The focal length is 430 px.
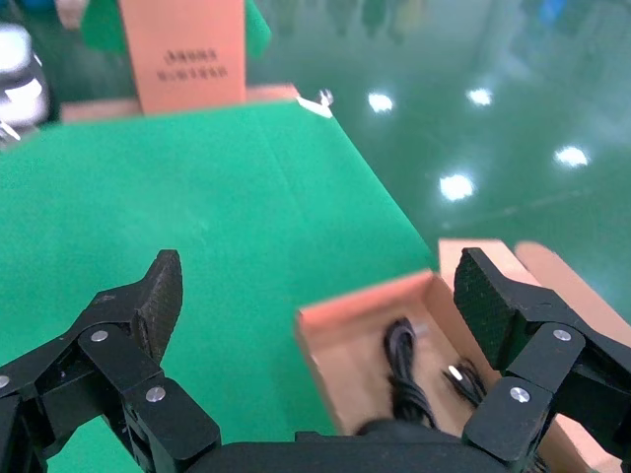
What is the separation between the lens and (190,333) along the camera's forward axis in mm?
459

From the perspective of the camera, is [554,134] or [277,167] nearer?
[277,167]

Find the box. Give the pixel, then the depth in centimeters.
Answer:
[336,340], 49.4 centimeters

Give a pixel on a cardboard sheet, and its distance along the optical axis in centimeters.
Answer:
(180, 54), 129.9 centimeters

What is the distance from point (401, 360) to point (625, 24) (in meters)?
2.937

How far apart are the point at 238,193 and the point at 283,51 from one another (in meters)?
1.708

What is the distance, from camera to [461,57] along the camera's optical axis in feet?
7.233

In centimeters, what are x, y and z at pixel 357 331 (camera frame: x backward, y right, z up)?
(-50.4, 4.8, -11.1)

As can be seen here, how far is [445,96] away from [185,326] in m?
1.759

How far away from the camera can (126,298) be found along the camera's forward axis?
11.3 centimetres

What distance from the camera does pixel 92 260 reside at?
49.9 cm

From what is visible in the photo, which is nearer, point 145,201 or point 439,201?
point 145,201

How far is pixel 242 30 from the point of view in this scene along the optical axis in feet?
4.251

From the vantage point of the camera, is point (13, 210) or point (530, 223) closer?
point (13, 210)

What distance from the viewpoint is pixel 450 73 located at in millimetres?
2067

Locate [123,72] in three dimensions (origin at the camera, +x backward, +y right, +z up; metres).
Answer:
(-1.925, -0.879, 0.752)

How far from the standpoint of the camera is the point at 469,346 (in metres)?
0.479

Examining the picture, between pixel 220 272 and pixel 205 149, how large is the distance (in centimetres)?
23.2

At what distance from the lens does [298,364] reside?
0.459m
